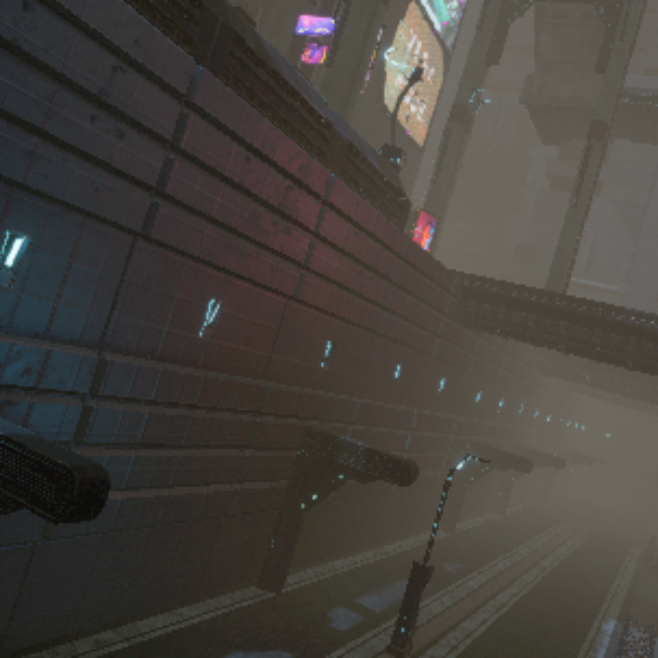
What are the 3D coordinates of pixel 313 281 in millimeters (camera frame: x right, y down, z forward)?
(-393, -1359, 19391)

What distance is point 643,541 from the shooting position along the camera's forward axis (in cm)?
5534

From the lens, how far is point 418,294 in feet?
86.1

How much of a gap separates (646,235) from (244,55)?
4322 cm

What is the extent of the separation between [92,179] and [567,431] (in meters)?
65.9

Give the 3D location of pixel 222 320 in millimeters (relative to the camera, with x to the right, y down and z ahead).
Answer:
(-2503, -229, 16621)

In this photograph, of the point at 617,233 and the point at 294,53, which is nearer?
the point at 294,53

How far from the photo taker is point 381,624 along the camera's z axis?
20766 millimetres

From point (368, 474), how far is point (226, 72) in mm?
11350

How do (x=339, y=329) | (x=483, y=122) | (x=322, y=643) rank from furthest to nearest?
(x=483, y=122), (x=339, y=329), (x=322, y=643)

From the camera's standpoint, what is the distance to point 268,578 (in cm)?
2077

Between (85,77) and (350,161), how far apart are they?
34.6 ft

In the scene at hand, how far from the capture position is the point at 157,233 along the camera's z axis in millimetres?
13777

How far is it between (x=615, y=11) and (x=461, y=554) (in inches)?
1122

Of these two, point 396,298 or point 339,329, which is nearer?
point 339,329

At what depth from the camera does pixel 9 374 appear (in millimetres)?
11714

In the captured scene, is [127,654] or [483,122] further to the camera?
[483,122]

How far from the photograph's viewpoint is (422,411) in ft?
98.7

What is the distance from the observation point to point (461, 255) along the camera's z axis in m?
69.3

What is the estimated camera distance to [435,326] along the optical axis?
94.3 ft

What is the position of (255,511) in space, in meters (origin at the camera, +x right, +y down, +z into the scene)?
(-2.03, 5.08, 19.73)

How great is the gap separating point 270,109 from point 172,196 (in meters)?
4.45

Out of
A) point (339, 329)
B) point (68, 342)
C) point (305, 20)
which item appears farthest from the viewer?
point (305, 20)
